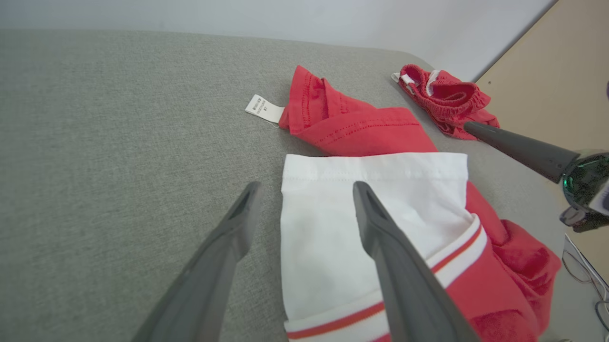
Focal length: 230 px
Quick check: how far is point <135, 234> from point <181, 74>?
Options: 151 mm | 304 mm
151 mm
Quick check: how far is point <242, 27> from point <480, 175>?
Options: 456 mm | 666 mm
456 mm
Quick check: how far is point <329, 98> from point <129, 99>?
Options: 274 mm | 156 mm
156 mm
